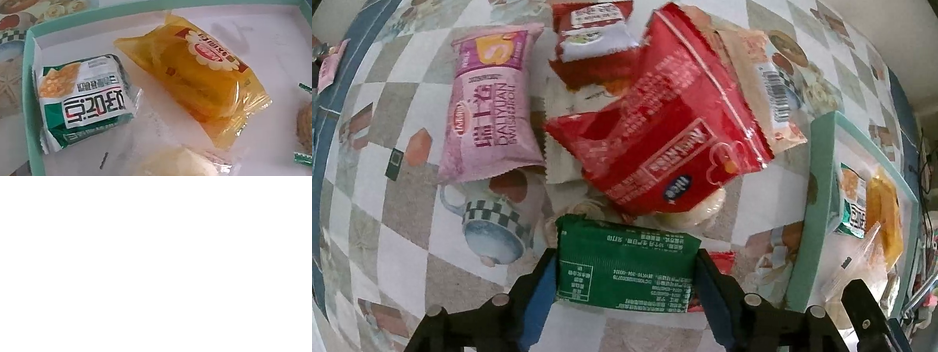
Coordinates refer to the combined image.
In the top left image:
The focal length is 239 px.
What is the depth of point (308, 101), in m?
0.197
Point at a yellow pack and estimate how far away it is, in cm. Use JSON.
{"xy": [194, 77], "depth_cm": 15.0}
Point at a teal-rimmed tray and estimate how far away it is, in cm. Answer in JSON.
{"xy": [30, 103], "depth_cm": 15.0}
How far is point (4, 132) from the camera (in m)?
0.169
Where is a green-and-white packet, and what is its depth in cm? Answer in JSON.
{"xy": [86, 101], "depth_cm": 15.1}
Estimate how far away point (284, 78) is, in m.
0.202
